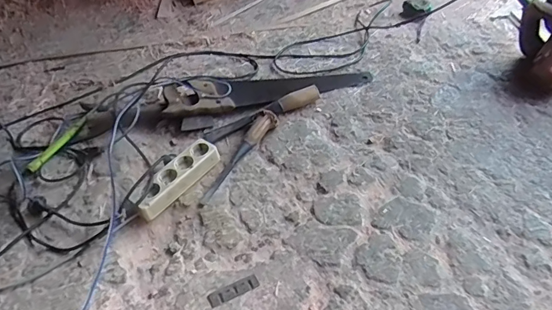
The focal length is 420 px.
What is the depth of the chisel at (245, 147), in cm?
89.1
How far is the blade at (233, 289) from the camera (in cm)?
69.4
